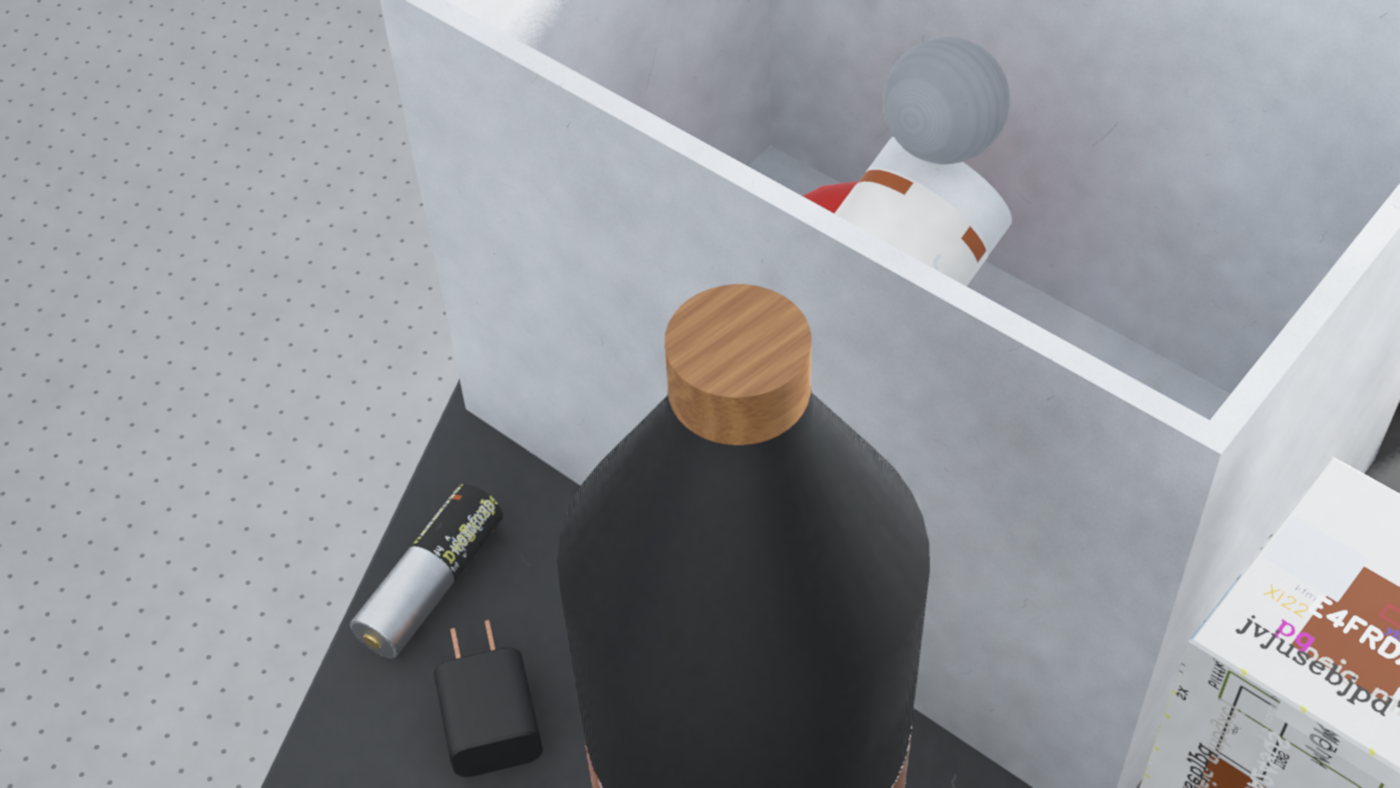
I want to know how far pixel (936, 246) is from the bottle at (744, 574). Spell it out. -> Twenty-seven centimetres.
From the camera, how far is the battery at (426, 571)? Spell it out. -> Seventy centimetres.
Estimate the camera's range to the ball at (946, 100). Spell it out. -> Sixty-two centimetres.
